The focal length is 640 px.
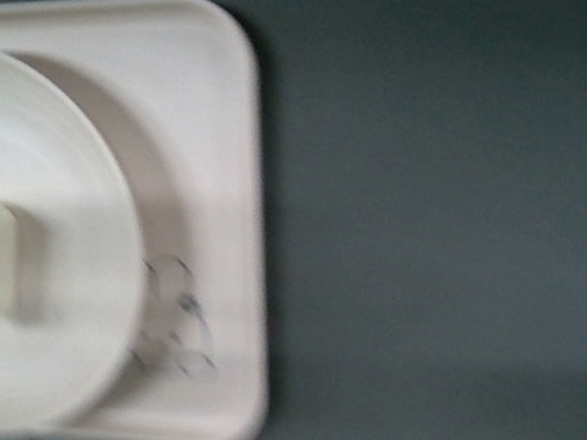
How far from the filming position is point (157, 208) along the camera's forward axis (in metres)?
0.32

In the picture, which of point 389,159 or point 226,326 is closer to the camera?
point 389,159

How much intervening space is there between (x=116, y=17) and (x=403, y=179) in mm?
154

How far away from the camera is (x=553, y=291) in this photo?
290mm

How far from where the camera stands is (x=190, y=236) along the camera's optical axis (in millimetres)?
317

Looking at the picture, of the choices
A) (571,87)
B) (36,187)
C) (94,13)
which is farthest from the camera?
(36,187)

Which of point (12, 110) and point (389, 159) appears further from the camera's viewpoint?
point (12, 110)

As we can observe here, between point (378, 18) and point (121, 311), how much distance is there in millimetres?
192

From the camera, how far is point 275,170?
0.31m

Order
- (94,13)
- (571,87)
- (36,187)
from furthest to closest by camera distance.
(36,187), (94,13), (571,87)

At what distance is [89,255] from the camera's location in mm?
329

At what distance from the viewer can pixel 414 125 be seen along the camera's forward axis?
29.2 cm

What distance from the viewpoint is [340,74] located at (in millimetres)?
294

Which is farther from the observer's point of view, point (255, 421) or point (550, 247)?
point (255, 421)

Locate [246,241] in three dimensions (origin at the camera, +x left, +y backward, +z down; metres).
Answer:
(0.023, -0.312, 0.011)

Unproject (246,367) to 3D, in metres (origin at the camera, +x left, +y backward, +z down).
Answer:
(0.025, -0.322, 0.076)

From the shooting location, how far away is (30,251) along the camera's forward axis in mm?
335

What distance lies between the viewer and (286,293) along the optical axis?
314mm

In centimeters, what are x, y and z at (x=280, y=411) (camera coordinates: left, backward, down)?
(0.7, -32.4, 10.0)

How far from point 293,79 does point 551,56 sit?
0.11m

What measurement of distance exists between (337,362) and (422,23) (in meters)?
0.16

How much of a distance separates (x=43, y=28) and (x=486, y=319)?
256mm

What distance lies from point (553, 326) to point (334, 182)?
0.12 m
